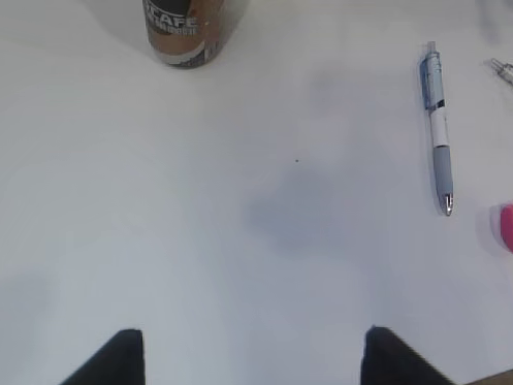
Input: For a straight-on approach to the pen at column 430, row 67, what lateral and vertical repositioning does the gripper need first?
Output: Move the gripper 148mm right and 48mm up.
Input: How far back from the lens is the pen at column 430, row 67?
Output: Around 416mm.
